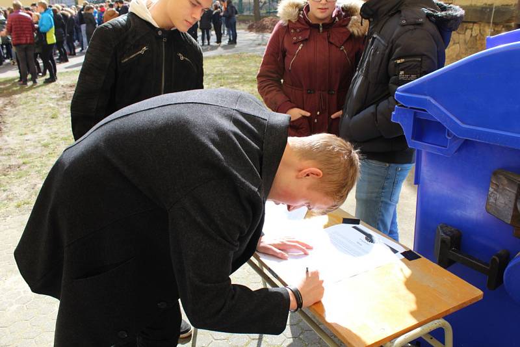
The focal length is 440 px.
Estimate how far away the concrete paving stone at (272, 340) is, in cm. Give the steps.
Edge pixels: (261, 342), (288, 342)
Physical size ≈ 14.3 cm
Apparent size = 288 - 261 = 27 px
Distance = focal length · physical size / apparent size = 440 · 14.3 / 27 = 233.0 cm
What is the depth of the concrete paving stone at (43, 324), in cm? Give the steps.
Edge pixels: (31, 323), (55, 323)
Physical size ≈ 13.6 cm
Apparent size = 55 - 31 = 24 px
Distance = focal length · physical size / apparent size = 440 · 13.6 / 24 = 249.3 cm
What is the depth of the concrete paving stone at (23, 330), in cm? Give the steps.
Edge pixels: (9, 330), (37, 330)
Physical size ≈ 15.5 cm
Apparent size = 37 - 9 = 28 px
Distance = focal length · physical size / apparent size = 440 · 15.5 / 28 = 243.6 cm
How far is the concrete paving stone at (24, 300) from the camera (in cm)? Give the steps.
Edge pixels: (15, 300), (32, 297)
Physical size ≈ 10.7 cm
Apparent size = √((32 - 15)² + (300 - 297)²) = 17 px
Distance = focal length · physical size / apparent size = 440 · 10.7 / 17 = 276.9 cm
